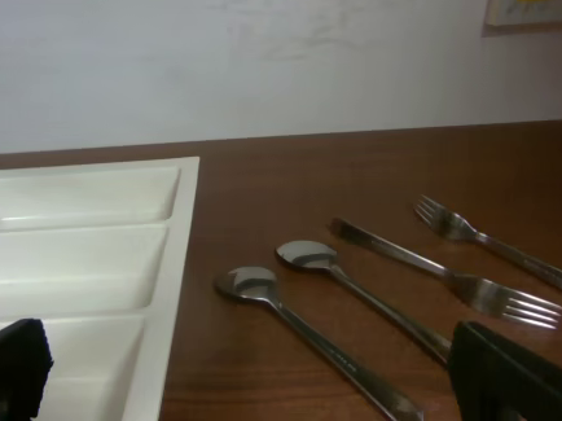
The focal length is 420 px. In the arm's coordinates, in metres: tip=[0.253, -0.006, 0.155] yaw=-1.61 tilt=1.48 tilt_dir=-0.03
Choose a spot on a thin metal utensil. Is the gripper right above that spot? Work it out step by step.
Thin metal utensil: at (494, 298)
Where the gripper would land: below the image
Gap right in the image ≈ 0.181 m
Gap up in the image ≈ 0.172 m
Image right, in the arm's axes = (cos(yaw), sin(yaw)) = (cos(-1.61), sin(-1.61)) = (-0.039, -0.999)
Image up, in the arm's axes = (-sin(yaw), cos(yaw)) = (0.999, -0.039)
Move = gap right · image right + gap up · image up = 0.181 · (-0.039, -0.999) + 0.172 · (0.999, -0.039) = (0.165, -0.188) m
Goal = tip + move = (0.253, -0.006) + (0.165, -0.188) = (0.418, -0.194) m
Length of the move = √(0.165² + (-0.188)²) = 0.250 m
Lined up (within 0.02 m)? 0.250 ≥ 0.02, so no
